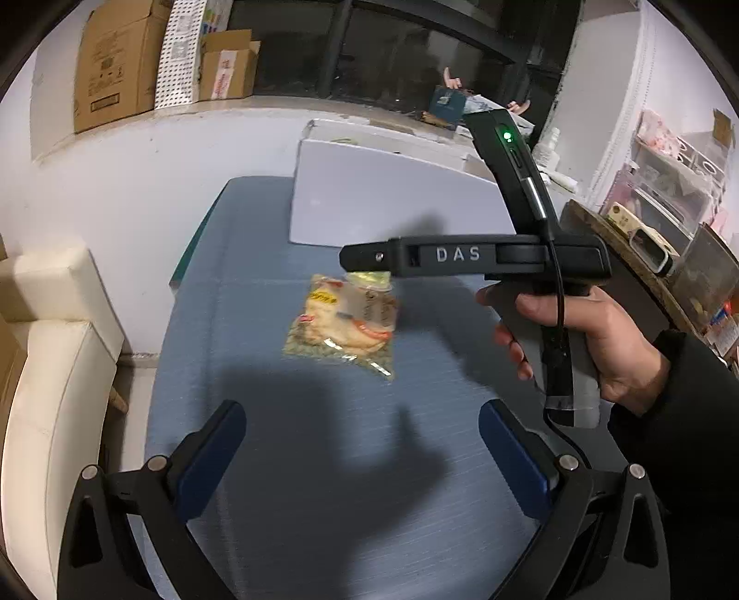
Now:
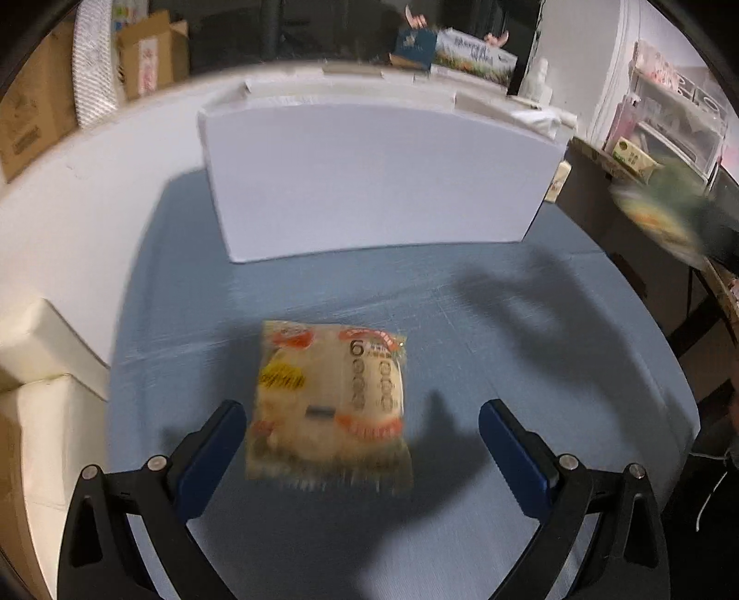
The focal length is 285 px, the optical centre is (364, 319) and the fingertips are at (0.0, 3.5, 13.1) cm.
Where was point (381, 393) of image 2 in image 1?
[382, 317]
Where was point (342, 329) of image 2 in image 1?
[364, 285]
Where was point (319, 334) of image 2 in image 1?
[348, 283]
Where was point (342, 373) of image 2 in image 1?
[360, 303]
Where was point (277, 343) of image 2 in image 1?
[322, 282]
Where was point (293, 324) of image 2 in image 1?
[333, 278]
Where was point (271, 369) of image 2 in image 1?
[317, 292]
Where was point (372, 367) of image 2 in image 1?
[378, 305]
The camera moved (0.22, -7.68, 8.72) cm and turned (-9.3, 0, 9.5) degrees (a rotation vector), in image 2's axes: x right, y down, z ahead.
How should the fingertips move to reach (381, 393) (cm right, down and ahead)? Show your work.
Same point in image 1: (382, 317)
Lens distortion: small
Corrected for the turn = (382, 317) rotated by (9.3, 0, -9.5) degrees = (378, 267)
Parallax in y = 267 − 393 = -126 px
Pixels from centre = 267 − 319 = -52 px
Depth = (focal length × move down − pixels from centre × move ahead) ÷ parallax = (285 × (-7.68) − (-52) × 8.72) ÷ (-126) = (-2188.8 − (-453.44)) ÷ (-126) = -1735.36 ÷ (-126) = 13.8 cm
Right of the camera = (x − centre x) × depth ÷ focal length = (381 − 364) × 13.8 ÷ 285 = 0.8 cm
Down from the camera = (y − centre y) × depth ÷ focal length = (393 − 319) × 13.8 ÷ 285 = 3.6 cm
From the fingertips = (right, down, depth) − fingertips = (0.8, 3.6, 13.8) − (0.0, 3.5, 13.1) = (0.8, 0.1, 0.7) cm
Is that point where the fingertips would close? maybe
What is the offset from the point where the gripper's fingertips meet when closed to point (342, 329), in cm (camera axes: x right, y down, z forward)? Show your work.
Same point in image 1: (364, 285)
Lens distortion: small
Corrected for the turn = (364, 285) rotated by (9.3, 0, -9.5) degrees = (354, 237)
Parallax in y = 237 − 329 = -92 px
Pixels from centre = 237 − 319 = -82 px
Depth = (focal length × move down − pixels from centre × move ahead) ÷ parallax = (285 × (-7.68) − (-82) × 8.72) ÷ (-92) = (-2188.8 − (-715.04)) ÷ (-92) = -1473.76 ÷ (-92) = 16.0 cm
Right of the camera = (x − centre x) × depth ÷ focal length = (342 − 364) × 16.0 ÷ 285 = -1.2 cm
Down from the camera = (y − centre y) × depth ÷ focal length = (329 − 319) × 16.0 ÷ 285 = 0.6 cm
From the fingertips = (right, down, depth) − fingertips = (-1.2, 0.6, 16.0) − (0.0, 3.5, 13.1) = (-1.2, -2.9, 2.9) cm
Is that point where the fingertips would close? no
